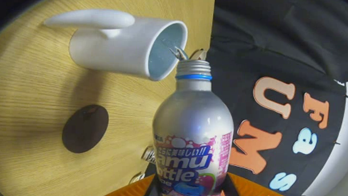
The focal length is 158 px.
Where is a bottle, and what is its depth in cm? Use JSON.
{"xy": [193, 143], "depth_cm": 10.1}
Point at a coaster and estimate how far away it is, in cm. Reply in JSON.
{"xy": [85, 129], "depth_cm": 20.6}
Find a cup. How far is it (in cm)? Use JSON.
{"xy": [125, 44], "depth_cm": 10.7}
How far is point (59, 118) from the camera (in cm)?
14.3
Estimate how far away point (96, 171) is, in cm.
29.8
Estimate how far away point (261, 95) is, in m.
0.87
